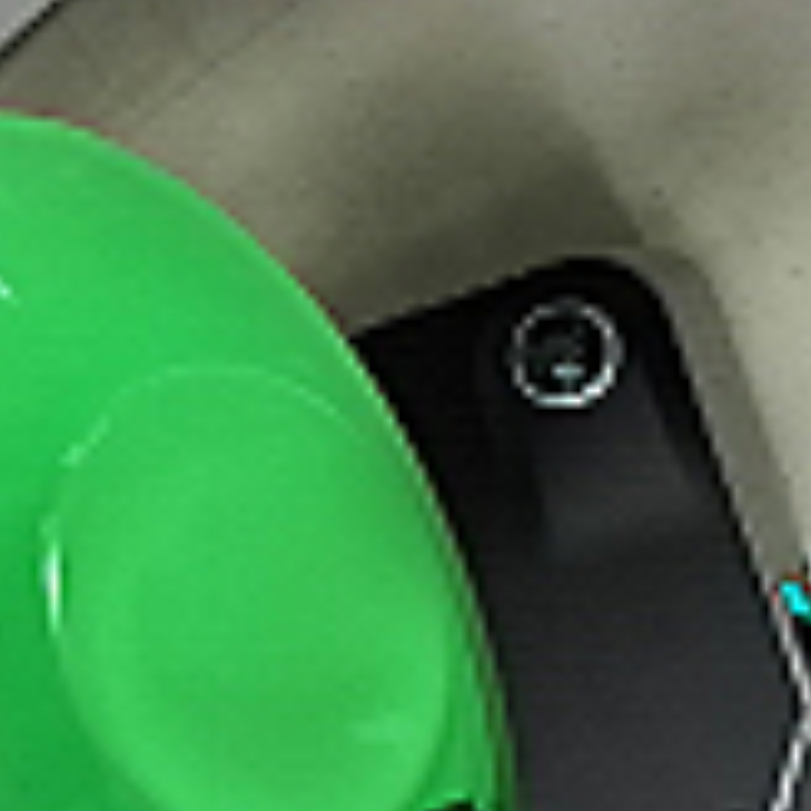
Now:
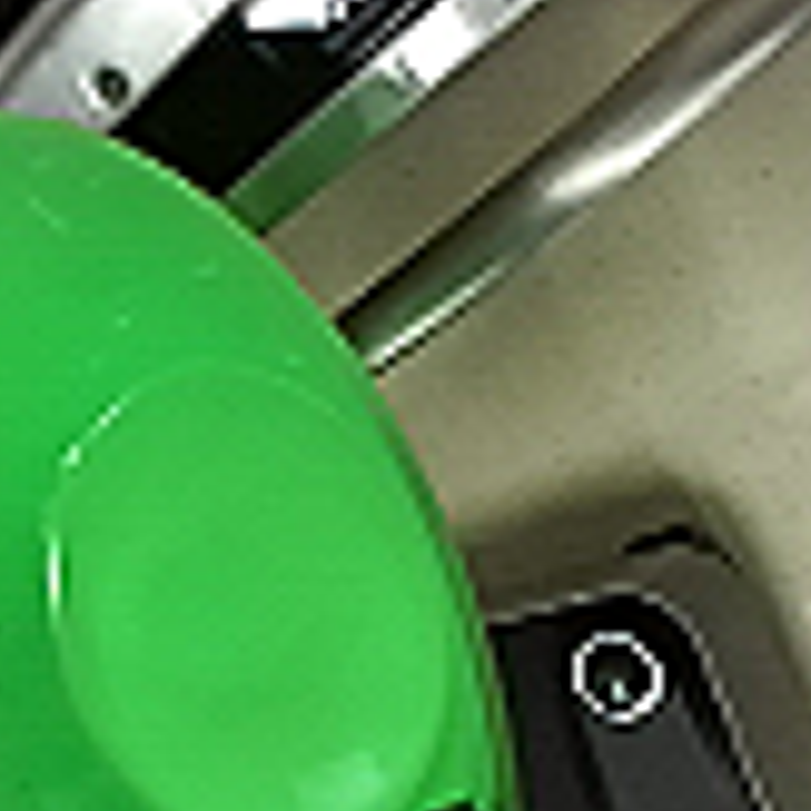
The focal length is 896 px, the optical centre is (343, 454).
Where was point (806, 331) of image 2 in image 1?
[786, 28]
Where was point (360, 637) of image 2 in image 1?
moved
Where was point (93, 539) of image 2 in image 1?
moved
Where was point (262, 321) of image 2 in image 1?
moved
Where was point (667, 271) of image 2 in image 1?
out of view
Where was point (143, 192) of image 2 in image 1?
moved
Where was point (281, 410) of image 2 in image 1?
moved
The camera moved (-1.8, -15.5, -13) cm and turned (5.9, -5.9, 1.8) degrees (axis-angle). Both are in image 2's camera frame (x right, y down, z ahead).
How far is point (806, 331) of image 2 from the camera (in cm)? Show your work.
Match in image 1: (786, 28)
Lens distortion: small
Without the rotation = (786, 28) rotated by (-5.9, 5.9, -1.8) degrees = (872, 101)
Shift in y = 101 − 331 = -230 px
Pixels from centre = 101 − 454 = -353 px
Depth = (focal length × move down − pixels from centre × move ahead) ÷ shift = (896 × (-15.5) − (-353) × (-13)) ÷ (-230) = (-13888 − 4589) ÷ (-230) = -18477 ÷ (-230) = 80.3 cm
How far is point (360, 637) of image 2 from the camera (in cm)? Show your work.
Match in image 1: it moved, so can't triangulate
Depth ≈ 18.3 cm
